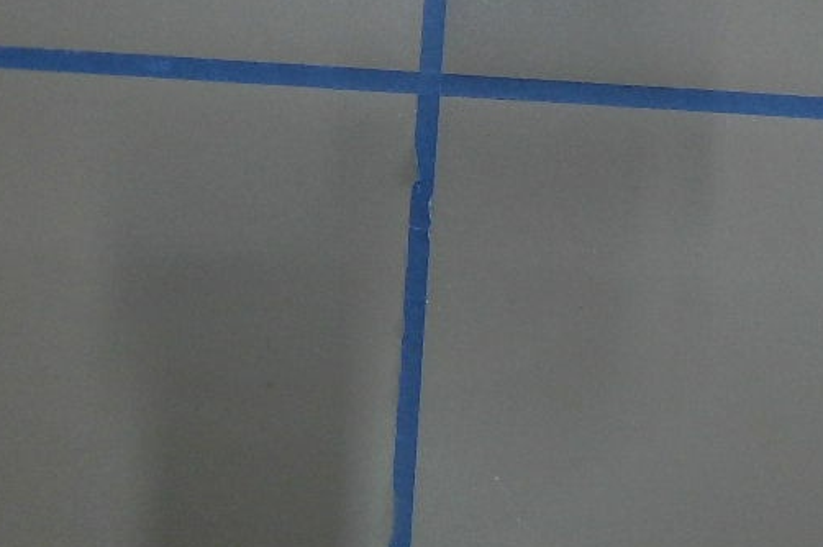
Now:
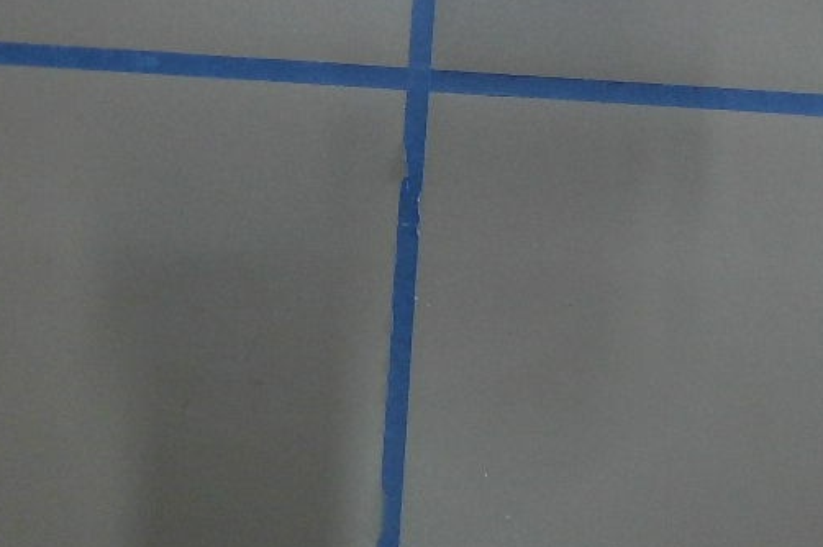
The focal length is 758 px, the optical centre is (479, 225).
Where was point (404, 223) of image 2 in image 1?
[415, 227]
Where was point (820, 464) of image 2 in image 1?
out of view
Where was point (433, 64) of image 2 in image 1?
[444, 68]
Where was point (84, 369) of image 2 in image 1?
[97, 372]
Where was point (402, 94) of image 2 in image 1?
[413, 97]
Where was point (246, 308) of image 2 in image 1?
[258, 312]
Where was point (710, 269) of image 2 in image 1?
[721, 272]
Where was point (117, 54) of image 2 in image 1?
[129, 59]
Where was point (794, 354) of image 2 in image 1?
[805, 358]
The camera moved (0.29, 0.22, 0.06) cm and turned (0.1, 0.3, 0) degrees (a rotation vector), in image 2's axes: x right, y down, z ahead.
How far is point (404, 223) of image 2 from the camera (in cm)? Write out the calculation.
Same point in image 1: (415, 227)
Lens distortion: small
Corrected for the turn = (415, 227) rotated by (-0.1, -0.3, 0) degrees = (411, 228)
Shift in x = 411 - 404 = 7 px, too small to triangulate
Depth: about 34.1 cm
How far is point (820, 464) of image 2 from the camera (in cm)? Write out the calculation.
Same point in image 1: out of view, so can't triangulate
Depth: about 34.6 cm
